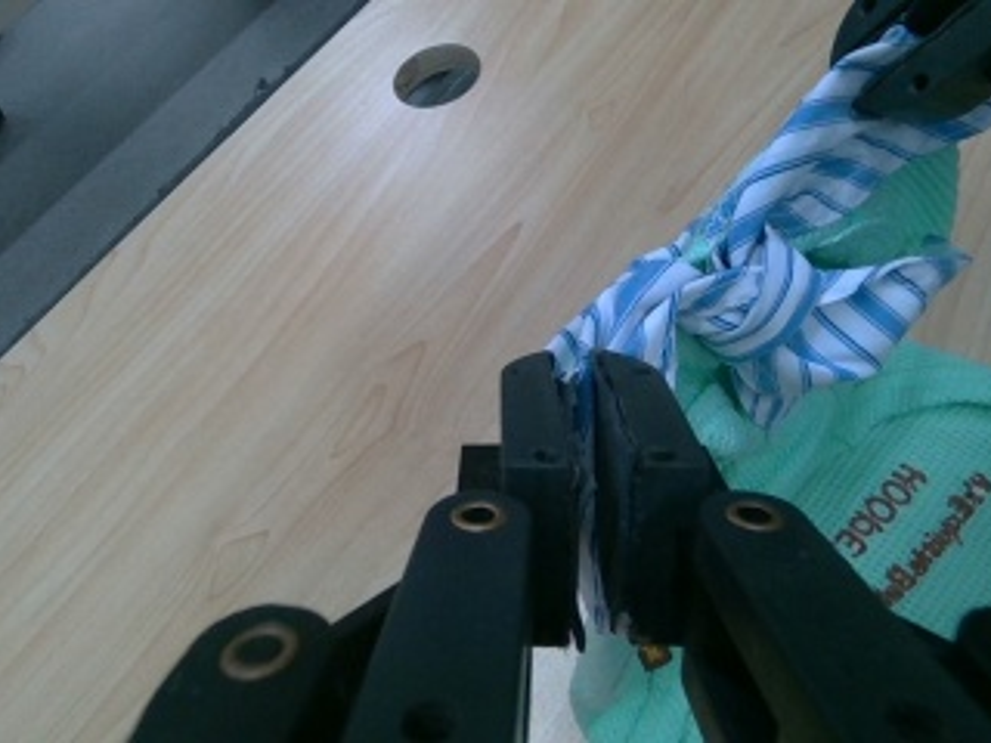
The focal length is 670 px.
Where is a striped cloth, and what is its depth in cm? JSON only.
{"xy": [803, 323], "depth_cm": 11.1}
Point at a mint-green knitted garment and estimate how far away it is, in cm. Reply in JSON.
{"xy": [980, 503], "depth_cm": 21.2}
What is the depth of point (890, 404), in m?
0.228
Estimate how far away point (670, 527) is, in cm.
7.5
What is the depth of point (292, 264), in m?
0.323
